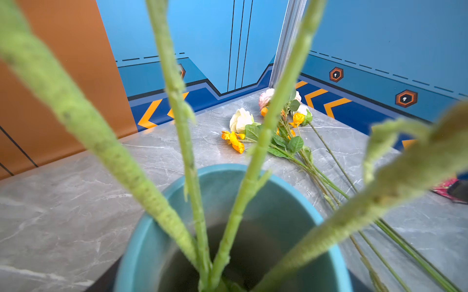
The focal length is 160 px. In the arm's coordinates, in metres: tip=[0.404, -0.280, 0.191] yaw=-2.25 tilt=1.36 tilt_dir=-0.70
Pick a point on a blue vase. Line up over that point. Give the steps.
Blue vase: at (280, 215)
Spot straight below the gripper: (226, 237)
Offset right in the image ≈ 0.022 m
Offset up in the image ≈ -0.002 m
Image right, in the arm's axes = (cos(yaw), sin(yaw)) = (cos(-2.25), sin(-2.25)) = (-0.628, -0.778)
Image up, in the arm's axes = (-sin(yaw), cos(yaw)) = (0.778, -0.628)
Move = offset right × image right + offset up × image up = 0.022 × (-0.628, -0.778) + (-0.002) × (0.778, -0.628) = (-0.015, -0.016) m
Target = tip + move = (0.404, -0.280) + (-0.015, -0.016) = (0.389, -0.296) m
Distance to move = √((-0.015)² + (-0.016)²) = 0.022 m
Lined up to begin with (within 0.02 m)? 0.022 ≥ 0.02, so no
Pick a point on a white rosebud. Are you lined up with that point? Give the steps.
White rosebud: at (242, 119)
Spot straight below the gripper: (226, 237)
Offset right in the image ≈ 0.056 m
Offset up in the image ≈ 0.328 m
Image right, in the arm's axes = (cos(yaw), sin(yaw)) = (cos(-2.25), sin(-2.25)) = (-0.628, -0.778)
Image up, in the arm's axes = (-sin(yaw), cos(yaw)) = (0.778, -0.628)
Move = offset right × image right + offset up × image up = 0.056 × (-0.628, -0.778) + 0.328 × (0.778, -0.628) = (0.220, -0.250) m
Target = tip + move = (0.404, -0.280) + (0.220, -0.250) = (0.624, -0.530) m
Distance to move = √(0.220² + (-0.250)²) = 0.333 m
Lined up (within 0.02 m)? 0.333 ≥ 0.02, so no
